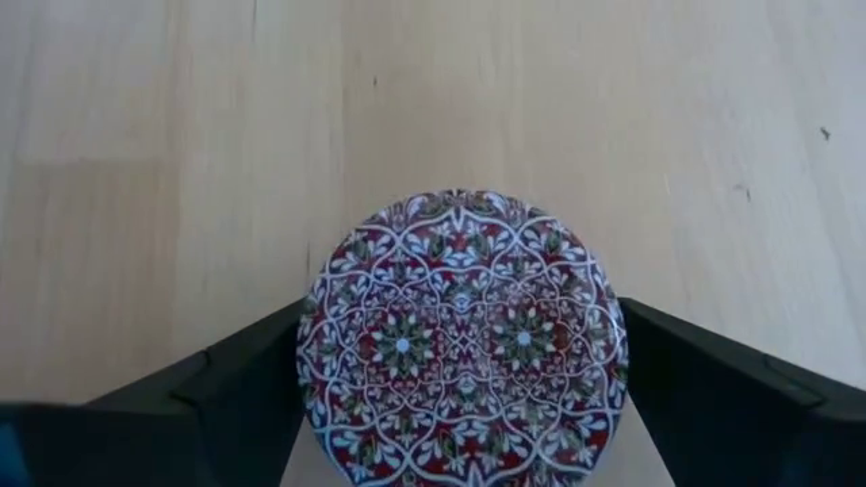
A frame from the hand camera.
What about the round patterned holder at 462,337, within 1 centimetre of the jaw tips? no
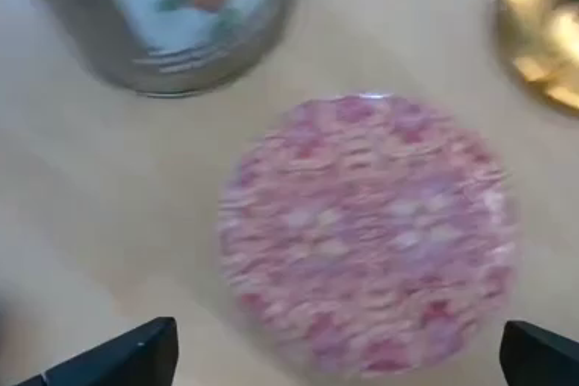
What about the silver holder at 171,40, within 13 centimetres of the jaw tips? yes
